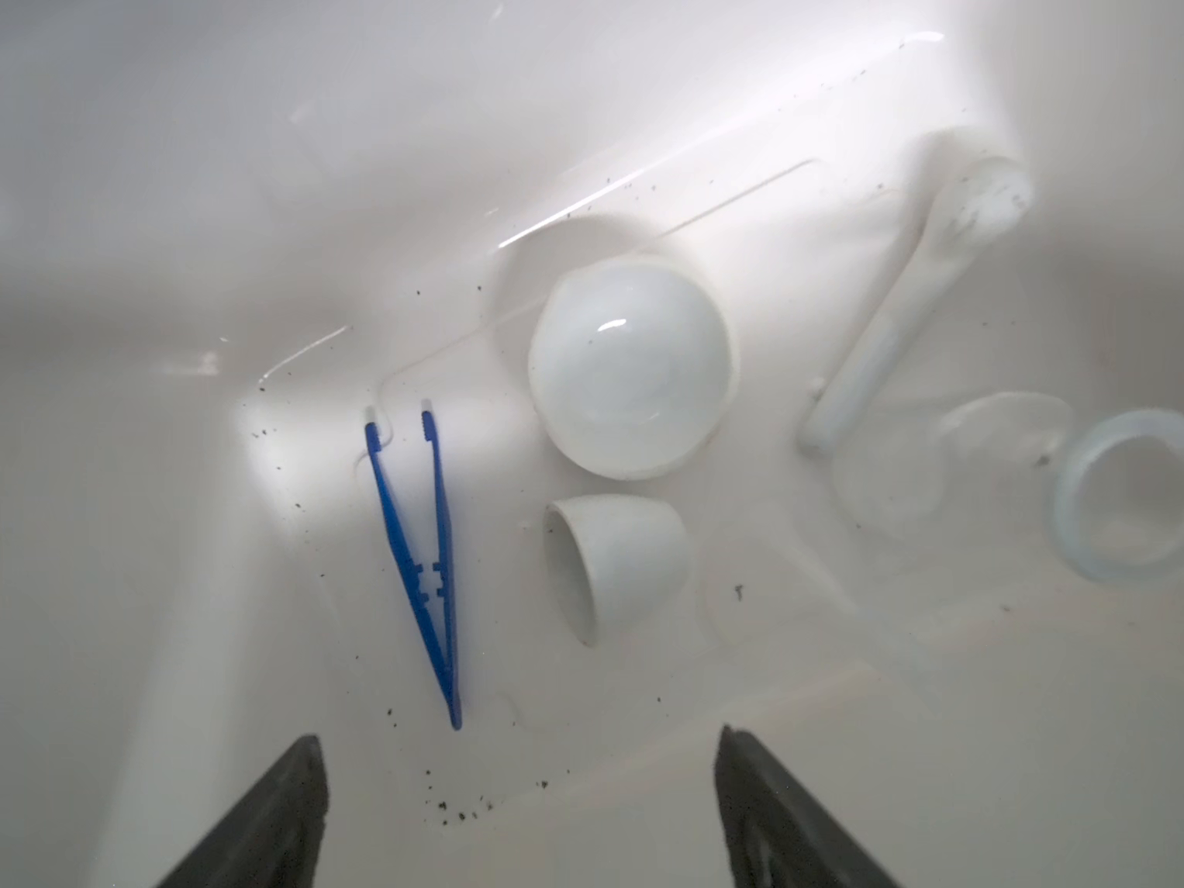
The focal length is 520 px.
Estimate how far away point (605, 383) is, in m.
0.181
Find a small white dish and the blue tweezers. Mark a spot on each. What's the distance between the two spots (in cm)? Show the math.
Small white dish: pixel (631, 343), depth: about 17.9 cm
Blue tweezers: pixel (445, 667), depth: about 19.7 cm
Offset across the image: about 12.9 cm
Depth offset = 19.7 - 17.9 = 1.8 cm
Distance = sqrt(offset across the image^2 + depth offset^2) = sqrt(12.9^2 + 1.8^2) = 13.0 cm
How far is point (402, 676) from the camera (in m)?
0.200
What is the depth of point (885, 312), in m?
0.175
